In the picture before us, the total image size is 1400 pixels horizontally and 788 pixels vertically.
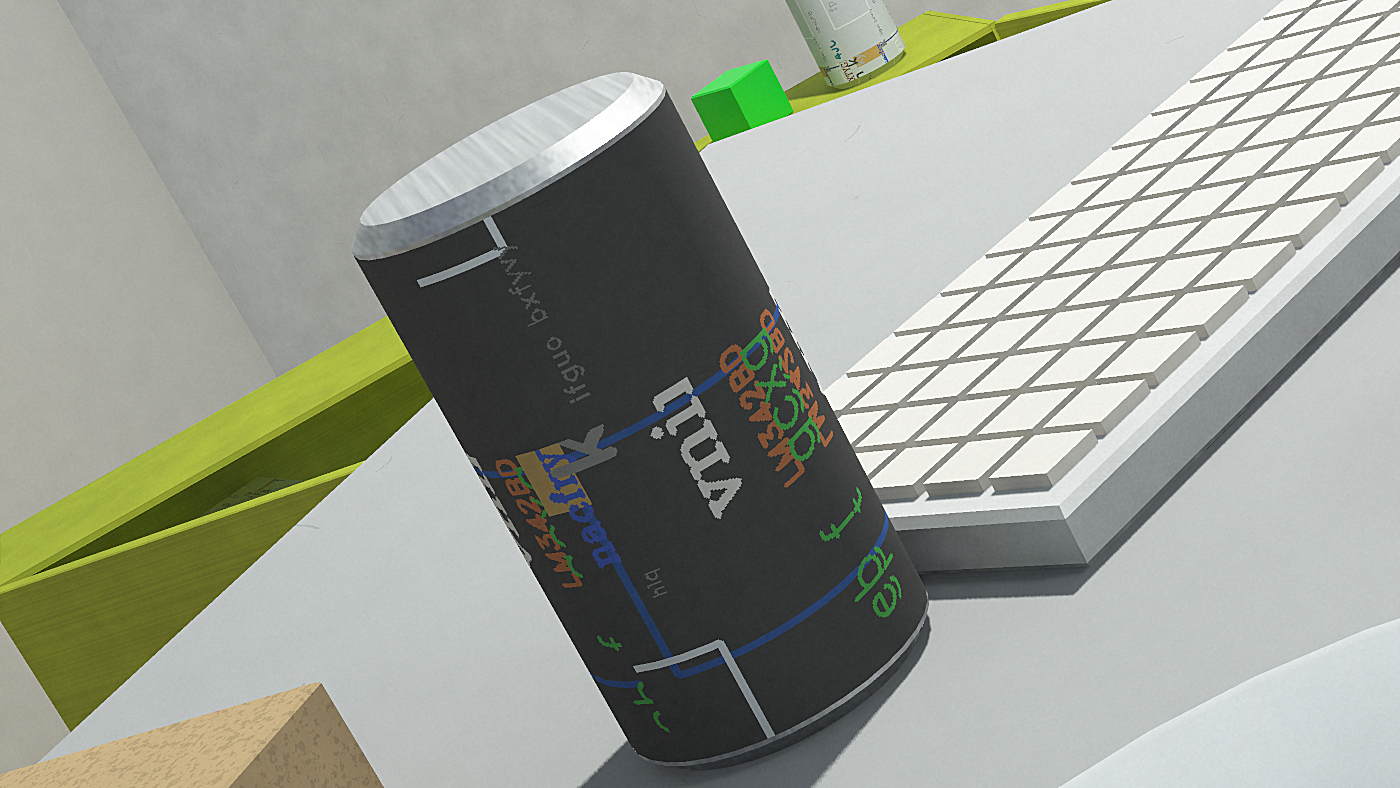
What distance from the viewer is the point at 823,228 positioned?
2.789ft

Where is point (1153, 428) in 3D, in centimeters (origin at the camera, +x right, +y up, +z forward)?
(8.9, -0.7, 53.6)

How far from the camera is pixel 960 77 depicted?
94.6 centimetres

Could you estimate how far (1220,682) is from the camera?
1.495ft

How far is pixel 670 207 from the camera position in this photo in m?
0.493

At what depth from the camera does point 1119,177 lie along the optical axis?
0.684 m

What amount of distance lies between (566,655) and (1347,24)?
26.8 cm

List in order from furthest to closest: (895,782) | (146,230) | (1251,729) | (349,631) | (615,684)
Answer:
(146,230) > (349,631) > (615,684) > (895,782) > (1251,729)

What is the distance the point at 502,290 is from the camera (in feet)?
1.590

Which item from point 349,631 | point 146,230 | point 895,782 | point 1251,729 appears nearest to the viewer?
point 1251,729

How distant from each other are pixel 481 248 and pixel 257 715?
13.1cm

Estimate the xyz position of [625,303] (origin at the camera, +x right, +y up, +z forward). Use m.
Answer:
(-0.013, 0.016, 0.487)

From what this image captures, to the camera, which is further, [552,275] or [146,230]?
[146,230]

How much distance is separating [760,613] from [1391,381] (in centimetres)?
13.5

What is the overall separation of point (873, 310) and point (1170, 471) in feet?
0.709

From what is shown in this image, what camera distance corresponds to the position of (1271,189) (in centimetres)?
61.8

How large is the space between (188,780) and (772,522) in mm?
134

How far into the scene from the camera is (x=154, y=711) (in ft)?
2.399

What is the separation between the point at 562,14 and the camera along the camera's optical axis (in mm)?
3673

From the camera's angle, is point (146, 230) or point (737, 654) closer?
point (737, 654)

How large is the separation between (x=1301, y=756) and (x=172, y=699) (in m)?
0.415

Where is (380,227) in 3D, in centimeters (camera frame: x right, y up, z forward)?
(-5.8, 3.0, 49.5)
